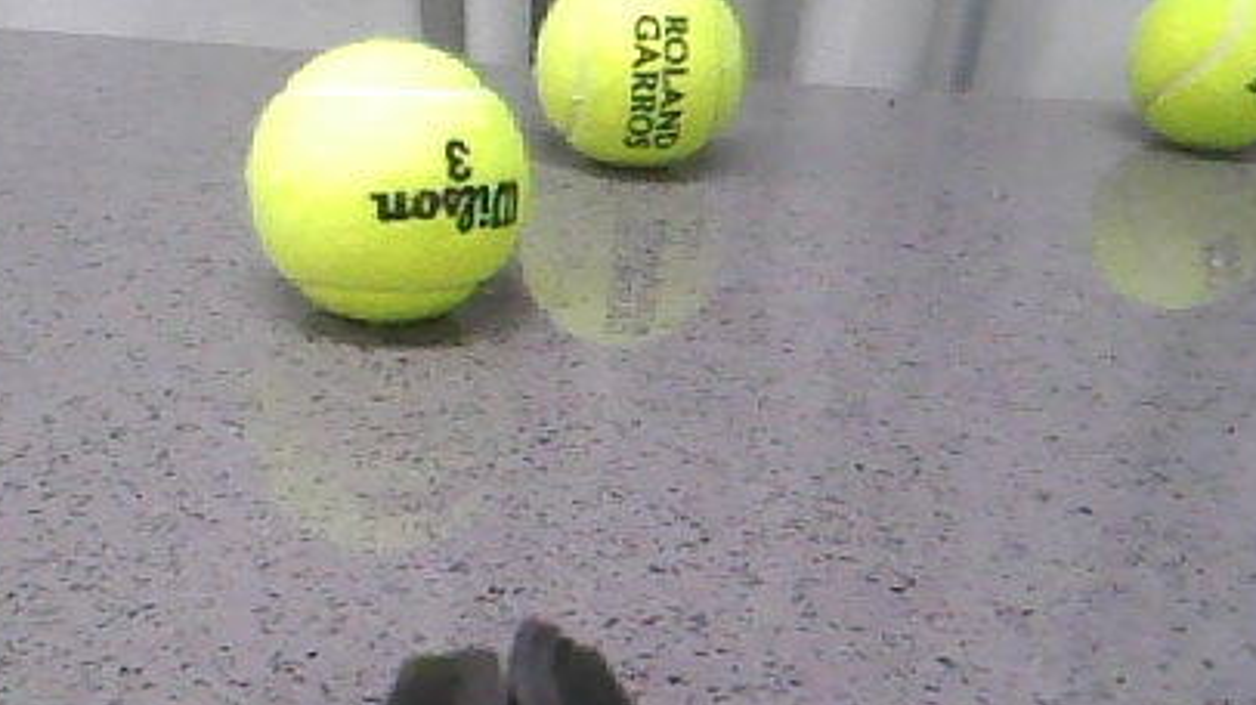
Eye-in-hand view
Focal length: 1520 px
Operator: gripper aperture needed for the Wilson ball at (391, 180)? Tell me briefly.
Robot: It measures about 6.4 centimeters.
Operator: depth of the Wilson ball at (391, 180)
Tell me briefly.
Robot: The depth is 33.7 centimeters.
